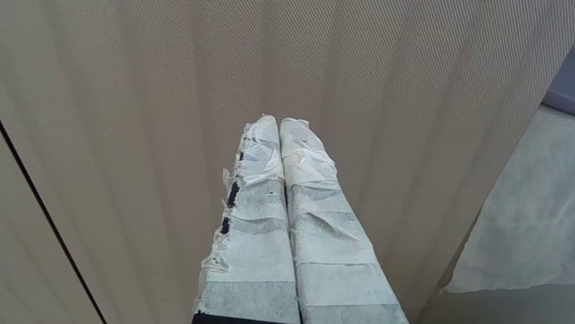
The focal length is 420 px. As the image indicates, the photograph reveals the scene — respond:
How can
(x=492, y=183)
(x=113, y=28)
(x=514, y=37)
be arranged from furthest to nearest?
(x=492, y=183) > (x=514, y=37) > (x=113, y=28)

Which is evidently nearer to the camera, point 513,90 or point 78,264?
point 513,90

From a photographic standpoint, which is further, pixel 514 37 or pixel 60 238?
pixel 60 238

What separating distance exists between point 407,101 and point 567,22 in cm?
10.7

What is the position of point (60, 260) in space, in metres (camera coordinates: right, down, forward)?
(-0.231, 0.100, 0.408)

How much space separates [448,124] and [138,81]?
23.4 centimetres

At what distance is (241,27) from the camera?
0.26 meters

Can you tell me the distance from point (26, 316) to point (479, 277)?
0.55 m

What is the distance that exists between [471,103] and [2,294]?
0.50 metres

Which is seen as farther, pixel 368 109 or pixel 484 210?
pixel 484 210

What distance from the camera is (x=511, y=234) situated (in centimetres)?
47.9

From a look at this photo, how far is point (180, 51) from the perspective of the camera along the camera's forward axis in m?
0.27

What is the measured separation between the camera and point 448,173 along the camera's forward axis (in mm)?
380

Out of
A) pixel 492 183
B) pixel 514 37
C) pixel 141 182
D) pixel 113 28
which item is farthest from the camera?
pixel 492 183

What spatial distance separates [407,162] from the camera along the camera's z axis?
36.5 cm

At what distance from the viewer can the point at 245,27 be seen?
26.4cm

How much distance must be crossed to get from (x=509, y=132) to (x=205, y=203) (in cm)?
25.6

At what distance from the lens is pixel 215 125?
1.030ft

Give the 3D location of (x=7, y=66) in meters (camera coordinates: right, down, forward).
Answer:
(-0.185, -0.063, 0.260)

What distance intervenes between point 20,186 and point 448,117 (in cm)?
34.9

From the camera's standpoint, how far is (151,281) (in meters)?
0.45

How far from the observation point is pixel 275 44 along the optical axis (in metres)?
0.28

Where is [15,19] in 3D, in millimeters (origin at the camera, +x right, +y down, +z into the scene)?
(-166, -87, 241)
